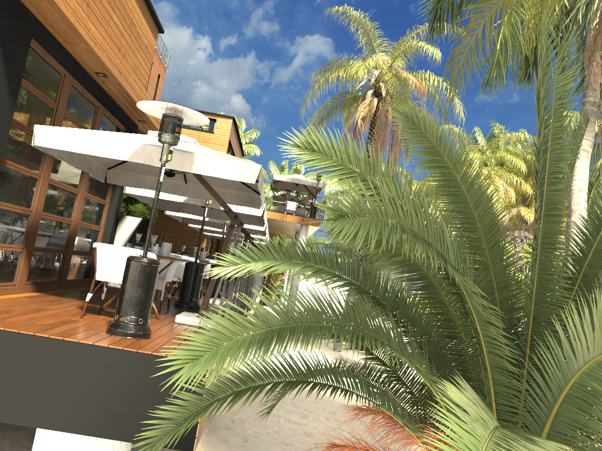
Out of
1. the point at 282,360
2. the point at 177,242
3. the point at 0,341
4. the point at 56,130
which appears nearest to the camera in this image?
the point at 0,341

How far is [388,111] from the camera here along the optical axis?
20.8 metres

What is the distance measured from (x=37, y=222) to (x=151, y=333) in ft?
8.46

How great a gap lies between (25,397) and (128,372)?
2.66 feet

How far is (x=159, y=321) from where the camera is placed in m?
6.06

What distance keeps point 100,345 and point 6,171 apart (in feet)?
8.72

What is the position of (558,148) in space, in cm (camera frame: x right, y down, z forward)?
(150, -39, 303)

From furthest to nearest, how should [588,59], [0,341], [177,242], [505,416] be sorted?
[177,242], [588,59], [0,341], [505,416]

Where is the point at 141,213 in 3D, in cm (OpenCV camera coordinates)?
(-504, -7, 1646)

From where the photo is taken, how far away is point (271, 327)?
10.0ft

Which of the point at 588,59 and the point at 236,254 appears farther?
the point at 588,59

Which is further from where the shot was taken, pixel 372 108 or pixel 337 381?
pixel 372 108

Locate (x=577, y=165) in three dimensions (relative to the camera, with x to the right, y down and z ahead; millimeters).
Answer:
(5570, -1003, 10519)

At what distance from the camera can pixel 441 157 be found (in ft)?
15.3

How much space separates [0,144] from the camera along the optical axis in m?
5.17

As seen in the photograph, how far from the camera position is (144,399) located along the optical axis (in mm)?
4141

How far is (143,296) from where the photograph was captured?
4.72 m

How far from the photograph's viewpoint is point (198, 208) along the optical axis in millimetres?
11152

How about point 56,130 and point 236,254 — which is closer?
point 236,254

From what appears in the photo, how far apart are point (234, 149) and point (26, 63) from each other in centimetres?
2007

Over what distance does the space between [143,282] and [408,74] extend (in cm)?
1603

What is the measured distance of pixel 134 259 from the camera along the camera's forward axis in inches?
186

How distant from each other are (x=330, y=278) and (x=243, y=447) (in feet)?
14.8
